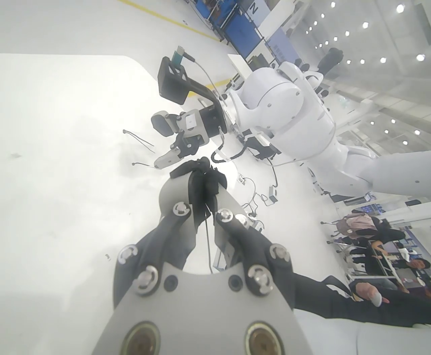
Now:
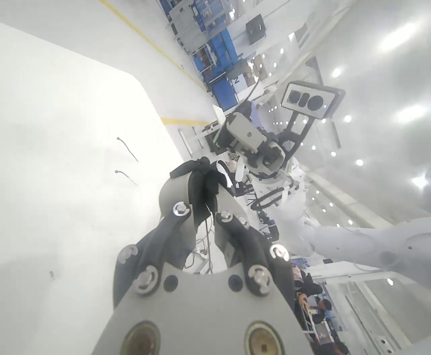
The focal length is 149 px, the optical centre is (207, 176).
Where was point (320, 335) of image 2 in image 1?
[404, 280]
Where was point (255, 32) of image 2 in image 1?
out of view
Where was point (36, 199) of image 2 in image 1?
[72, 204]
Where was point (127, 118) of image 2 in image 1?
[131, 106]
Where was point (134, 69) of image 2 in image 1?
[137, 49]
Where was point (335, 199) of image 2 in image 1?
[424, 123]
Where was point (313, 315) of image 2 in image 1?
[393, 261]
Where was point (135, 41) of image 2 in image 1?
[128, 15]
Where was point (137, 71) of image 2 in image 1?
[141, 50]
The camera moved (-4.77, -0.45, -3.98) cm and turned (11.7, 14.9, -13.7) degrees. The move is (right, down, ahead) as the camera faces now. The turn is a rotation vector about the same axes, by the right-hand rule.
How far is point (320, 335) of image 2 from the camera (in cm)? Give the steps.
Same point in image 1: (404, 280)
Lens distortion: small
With the camera's turn undone = (404, 280) rotated by (-11.7, -14.9, 13.7) degrees = (319, 337)
Shift in y = 337 - 335 = 2 px, too small to triangulate
Depth ≈ 281.0 cm
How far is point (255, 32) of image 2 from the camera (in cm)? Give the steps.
Same point in image 1: out of view, so can't triangulate
Depth ≈ 493.7 cm
